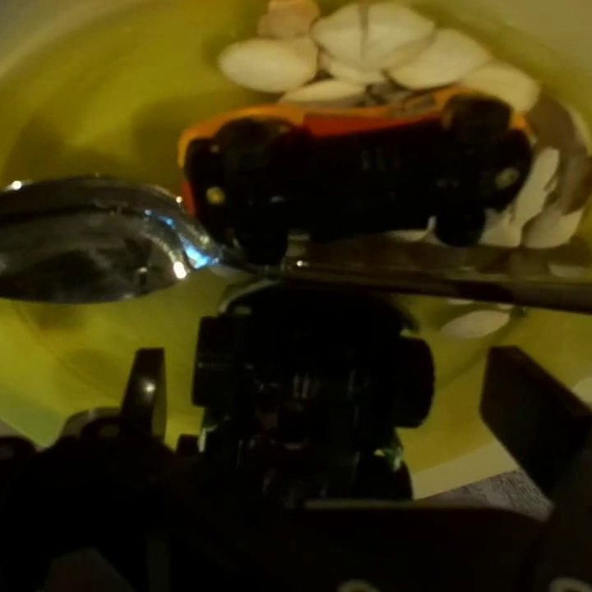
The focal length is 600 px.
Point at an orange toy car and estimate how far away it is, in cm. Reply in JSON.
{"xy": [359, 172], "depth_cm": 12.0}
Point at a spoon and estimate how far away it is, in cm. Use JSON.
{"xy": [71, 242], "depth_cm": 14.3}
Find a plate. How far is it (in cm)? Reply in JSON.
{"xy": [55, 99], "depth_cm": 13.1}
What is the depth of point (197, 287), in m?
0.175
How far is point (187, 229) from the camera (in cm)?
14.3
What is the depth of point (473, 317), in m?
0.179
